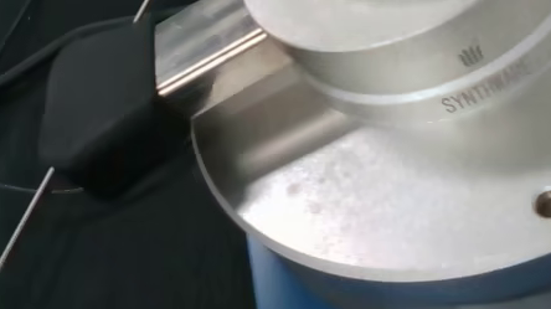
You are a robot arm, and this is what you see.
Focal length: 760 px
Ranking the round metal block and the black knob by distance from the camera, which comes out farther? Tell me briefly.

The black knob, by depth.

How far should the jaws open to grab the black knob? Tell me briefly.

Somewhere near 1.2 in.

Can you measure the round metal block seen at (x=459, y=42) to the black knob seen at (x=101, y=111)? Answer in a sentence.

My estimate is 3.3 in.

